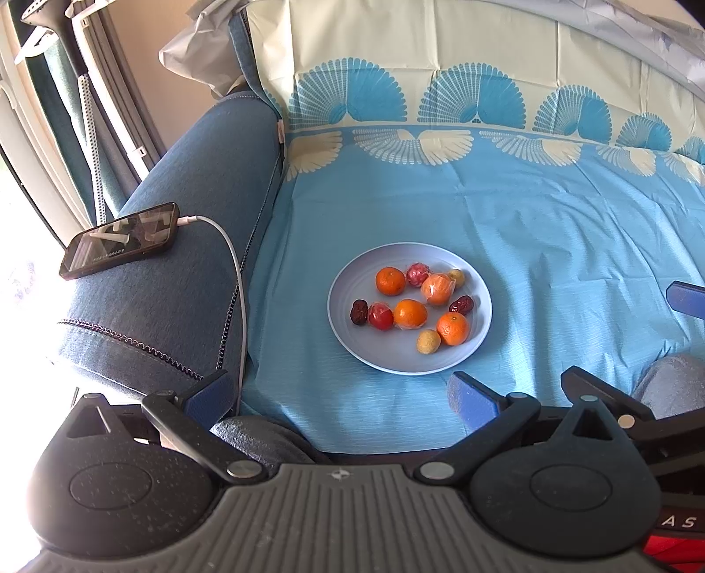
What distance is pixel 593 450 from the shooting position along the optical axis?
5.4 centimetres

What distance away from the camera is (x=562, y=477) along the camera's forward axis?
4.8 centimetres

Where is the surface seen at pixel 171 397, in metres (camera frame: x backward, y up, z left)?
(-0.092, -0.033, 0.055)

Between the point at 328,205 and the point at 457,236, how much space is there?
22.5cm

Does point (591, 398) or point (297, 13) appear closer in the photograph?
point (591, 398)

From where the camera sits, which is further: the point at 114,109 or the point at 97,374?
the point at 114,109

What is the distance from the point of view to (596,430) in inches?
2.67

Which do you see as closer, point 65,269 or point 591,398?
point 591,398

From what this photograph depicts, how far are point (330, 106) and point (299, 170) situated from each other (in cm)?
16.7

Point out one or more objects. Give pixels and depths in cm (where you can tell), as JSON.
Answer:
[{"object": "phone", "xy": [121, 240], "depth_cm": 30.3}, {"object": "sofa", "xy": [184, 282], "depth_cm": 31.2}, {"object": "pale plate", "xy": [353, 291], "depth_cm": 42.0}, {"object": "blue cloth", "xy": [551, 246], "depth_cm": 43.8}, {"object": "white cable", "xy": [243, 310]}]

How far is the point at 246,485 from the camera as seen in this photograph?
55mm

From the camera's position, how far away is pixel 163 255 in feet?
1.011

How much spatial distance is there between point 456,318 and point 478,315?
4.2cm

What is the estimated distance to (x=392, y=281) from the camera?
407 mm

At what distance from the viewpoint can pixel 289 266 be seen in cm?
46.1

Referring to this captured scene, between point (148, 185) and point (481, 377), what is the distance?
503mm

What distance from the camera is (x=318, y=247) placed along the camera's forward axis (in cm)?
48.7

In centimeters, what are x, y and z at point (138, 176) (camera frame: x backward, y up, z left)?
(-77.8, 34.3, 59.7)
